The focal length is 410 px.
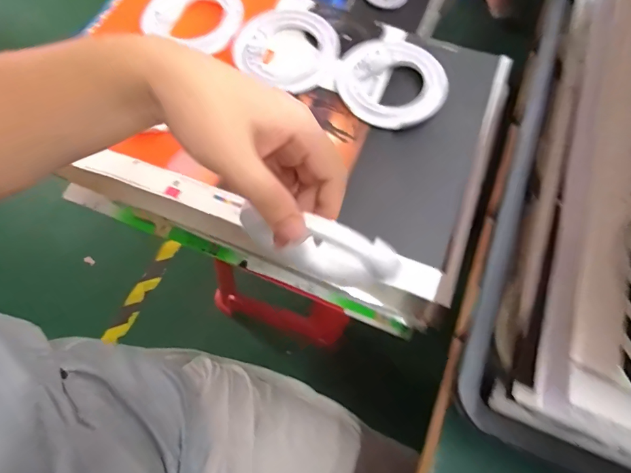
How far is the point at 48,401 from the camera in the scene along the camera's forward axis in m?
0.277

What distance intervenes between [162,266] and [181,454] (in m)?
0.837

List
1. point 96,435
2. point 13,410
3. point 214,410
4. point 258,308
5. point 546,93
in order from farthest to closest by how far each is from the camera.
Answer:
point 258,308
point 214,410
point 546,93
point 96,435
point 13,410

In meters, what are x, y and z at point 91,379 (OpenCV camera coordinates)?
(-0.223, 0.142, 0.409)

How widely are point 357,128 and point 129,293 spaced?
90.9 cm

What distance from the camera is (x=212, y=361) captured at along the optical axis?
1.763 feet

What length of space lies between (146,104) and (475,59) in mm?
456

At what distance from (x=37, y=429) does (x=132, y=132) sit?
0.659ft

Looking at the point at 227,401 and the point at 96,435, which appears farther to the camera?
the point at 227,401

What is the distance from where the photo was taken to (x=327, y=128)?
1.672ft

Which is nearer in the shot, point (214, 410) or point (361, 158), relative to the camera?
point (214, 410)

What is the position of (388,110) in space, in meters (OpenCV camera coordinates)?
(0.091, -0.156, 0.509)

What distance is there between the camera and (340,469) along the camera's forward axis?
1.583 ft

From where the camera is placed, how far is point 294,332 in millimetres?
1036

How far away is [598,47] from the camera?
37.8 cm

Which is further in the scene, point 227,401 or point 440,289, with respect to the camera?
point 227,401

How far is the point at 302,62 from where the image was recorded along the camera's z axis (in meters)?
0.549

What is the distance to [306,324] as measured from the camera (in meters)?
1.020

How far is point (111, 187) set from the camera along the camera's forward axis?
0.467 m

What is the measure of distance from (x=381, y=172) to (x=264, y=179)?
1.006 feet

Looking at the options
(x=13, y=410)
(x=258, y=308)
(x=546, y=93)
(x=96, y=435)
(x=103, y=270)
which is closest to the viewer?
(x=13, y=410)

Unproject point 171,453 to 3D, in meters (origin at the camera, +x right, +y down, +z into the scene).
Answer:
(-0.145, 0.218, 0.413)

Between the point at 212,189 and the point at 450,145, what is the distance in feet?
0.970
